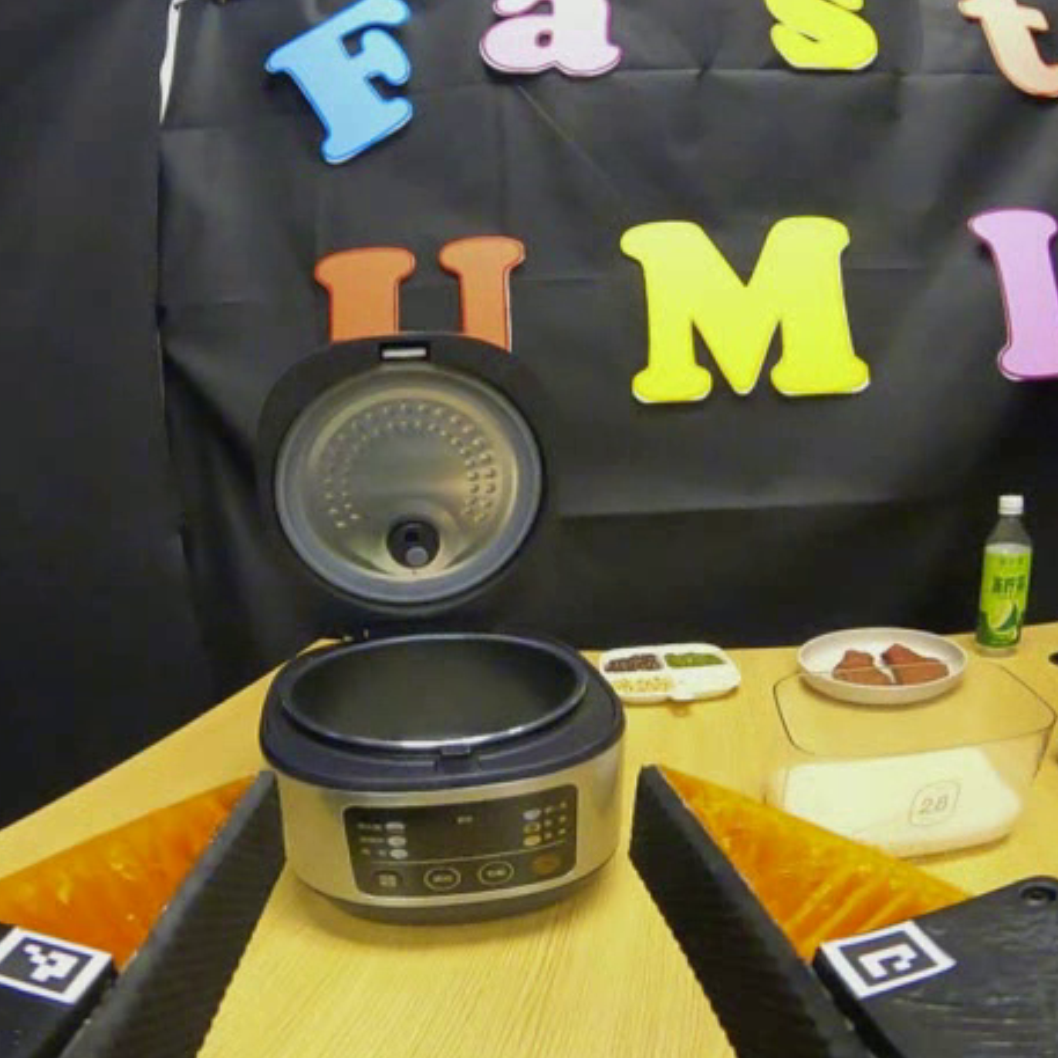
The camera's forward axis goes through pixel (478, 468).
Q1. What translation vector, in inches, points from the camera to the lid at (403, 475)? Axes: x right, y down, z forward.
A1. (-1.9, 0.5, 19.8)

Q2. Estimate the camera-relative 3D coordinates of the rice cooker. Units: inches. Axes: x right, y down, z forward.
A2. (-0.8, 7.2, 13.5)

Q3. Write the position of the green-labelled bottle relative to the camera as x, y, z, in inches, using the axes x right, y down, z forward.
A3. (24.3, 7.0, 27.2)

